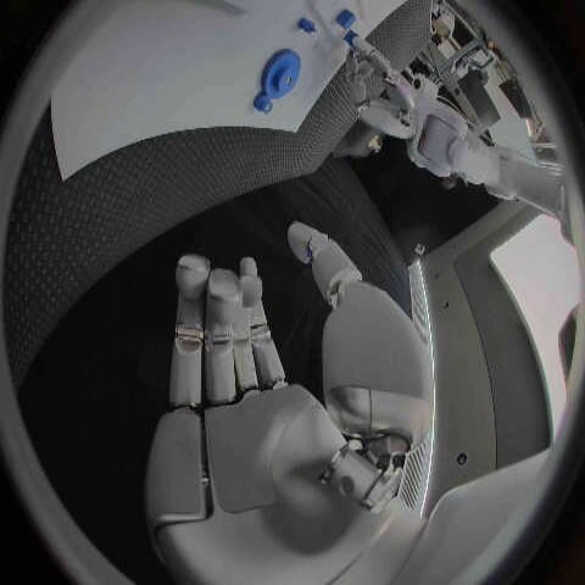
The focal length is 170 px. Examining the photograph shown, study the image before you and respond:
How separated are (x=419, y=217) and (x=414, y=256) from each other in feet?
2.015

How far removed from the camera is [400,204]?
208.6 centimetres

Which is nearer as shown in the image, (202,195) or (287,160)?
(202,195)

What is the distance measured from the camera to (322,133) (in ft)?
1.319

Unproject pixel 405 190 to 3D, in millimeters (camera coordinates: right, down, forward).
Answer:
(1779, -1216, 1935)

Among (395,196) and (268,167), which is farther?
(395,196)

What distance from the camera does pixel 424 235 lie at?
2.108 m

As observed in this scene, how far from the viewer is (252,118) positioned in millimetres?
188

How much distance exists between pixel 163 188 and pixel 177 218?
73 mm

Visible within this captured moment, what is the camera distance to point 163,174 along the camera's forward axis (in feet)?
0.487

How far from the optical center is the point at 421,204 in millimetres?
1892

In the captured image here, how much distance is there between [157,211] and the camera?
0.591 feet

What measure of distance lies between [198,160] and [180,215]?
0.287 ft

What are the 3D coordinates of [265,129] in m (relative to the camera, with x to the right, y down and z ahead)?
(-0.039, -0.224, 0.232)

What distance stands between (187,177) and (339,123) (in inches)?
19.30

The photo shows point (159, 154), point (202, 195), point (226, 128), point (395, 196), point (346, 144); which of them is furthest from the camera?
point (395, 196)

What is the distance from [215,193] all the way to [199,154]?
101mm

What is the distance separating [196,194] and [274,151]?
193 mm

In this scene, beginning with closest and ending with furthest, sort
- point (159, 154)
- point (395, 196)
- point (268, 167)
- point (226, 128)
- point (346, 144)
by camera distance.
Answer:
1. point (159, 154)
2. point (226, 128)
3. point (268, 167)
4. point (346, 144)
5. point (395, 196)

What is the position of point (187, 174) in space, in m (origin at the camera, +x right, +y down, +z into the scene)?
(-0.140, -0.130, 0.182)

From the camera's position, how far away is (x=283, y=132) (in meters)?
0.276

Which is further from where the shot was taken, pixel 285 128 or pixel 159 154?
pixel 285 128

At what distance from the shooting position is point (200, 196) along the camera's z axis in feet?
0.797
